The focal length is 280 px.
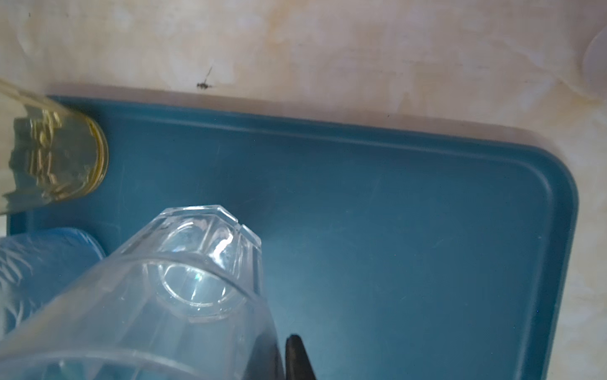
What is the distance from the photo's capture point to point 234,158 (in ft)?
0.643

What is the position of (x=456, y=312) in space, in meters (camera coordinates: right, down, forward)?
(0.104, 0.079, 0.203)

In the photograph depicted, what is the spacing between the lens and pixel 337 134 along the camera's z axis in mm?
194

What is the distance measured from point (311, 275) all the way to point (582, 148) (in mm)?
192

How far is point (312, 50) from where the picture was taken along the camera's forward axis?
195 millimetres

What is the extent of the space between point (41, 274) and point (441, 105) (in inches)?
10.60

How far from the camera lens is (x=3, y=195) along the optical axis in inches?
5.20

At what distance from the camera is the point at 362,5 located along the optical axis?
0.193m

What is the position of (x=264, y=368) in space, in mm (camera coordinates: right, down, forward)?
(-12, 47, 78)

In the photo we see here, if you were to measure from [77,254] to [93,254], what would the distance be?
0.044 feet

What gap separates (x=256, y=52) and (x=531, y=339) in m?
0.261

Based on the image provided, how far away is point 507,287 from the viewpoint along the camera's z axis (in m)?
0.202

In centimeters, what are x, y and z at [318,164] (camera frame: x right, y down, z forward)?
(0.9, -1.6, 19.6)

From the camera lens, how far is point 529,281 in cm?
20.2

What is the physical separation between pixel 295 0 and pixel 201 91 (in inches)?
3.40

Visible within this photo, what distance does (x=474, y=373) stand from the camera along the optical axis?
0.677ft

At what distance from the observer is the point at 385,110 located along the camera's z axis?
198mm

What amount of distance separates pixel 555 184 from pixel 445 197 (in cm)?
6.6
